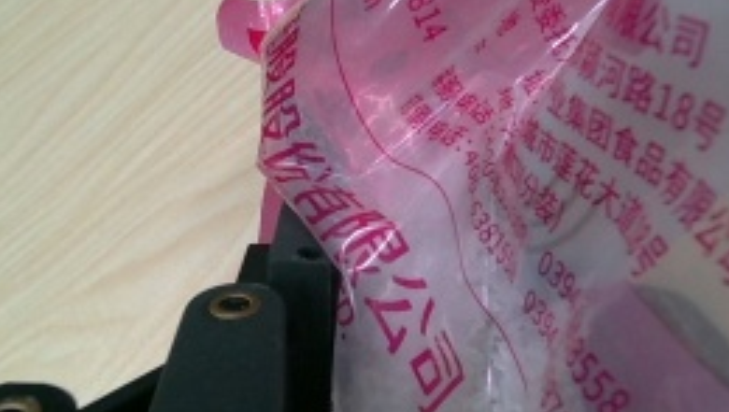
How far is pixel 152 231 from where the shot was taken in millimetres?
221

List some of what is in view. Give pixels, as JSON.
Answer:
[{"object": "bag", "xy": [615, 203]}]

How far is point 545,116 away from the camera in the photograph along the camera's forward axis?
3.78 inches

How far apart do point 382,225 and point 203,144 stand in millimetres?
155

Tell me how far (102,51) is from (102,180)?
0.08m

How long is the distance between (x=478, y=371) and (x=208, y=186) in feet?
0.51

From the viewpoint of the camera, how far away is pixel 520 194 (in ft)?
0.33

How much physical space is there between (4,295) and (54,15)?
0.525ft

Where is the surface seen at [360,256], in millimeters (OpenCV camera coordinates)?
(-1, 8, 92)

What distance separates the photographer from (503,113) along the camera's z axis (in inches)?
4.16

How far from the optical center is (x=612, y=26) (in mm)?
90

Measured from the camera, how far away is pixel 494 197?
4.06 inches

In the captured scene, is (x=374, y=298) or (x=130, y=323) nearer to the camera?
(x=374, y=298)

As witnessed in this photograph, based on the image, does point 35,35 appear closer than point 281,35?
No

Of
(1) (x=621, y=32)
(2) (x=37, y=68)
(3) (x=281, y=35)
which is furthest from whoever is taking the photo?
(2) (x=37, y=68)

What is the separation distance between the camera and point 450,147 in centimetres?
10.7

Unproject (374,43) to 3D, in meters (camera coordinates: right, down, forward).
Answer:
(0.002, -0.028, 0.105)

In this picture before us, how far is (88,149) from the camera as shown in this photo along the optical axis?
0.834ft
